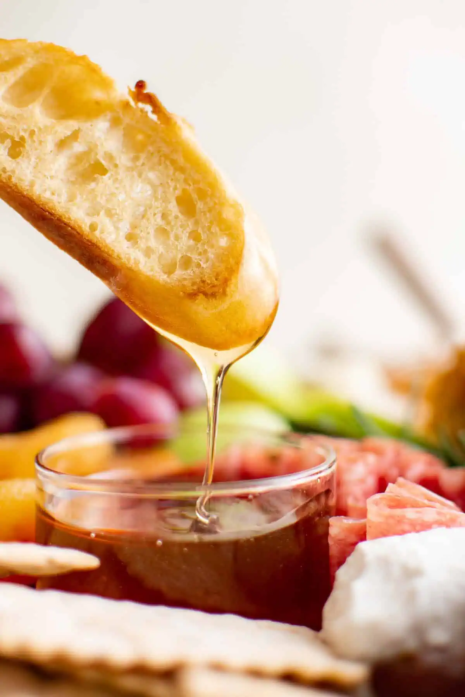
(1) Depth estimate for the glass bowl rim, please.
Solution: 21.3 cm.
(2) Depth estimate for the dark red grape at (134, 403), please.
Solution: 33.3 cm.
(3) Depth estimate for the spot at (453, 480), please.
Solution: 25.0 cm.
(4) Depth estimate for the spot at (93, 488), please.
Solution: 21.7 cm.
(5) Depth estimate for the spot at (257, 253), please.
Solution: 21.6 cm.
(6) Depth estimate for the spot at (136, 538), please.
Solution: 21.2 cm.
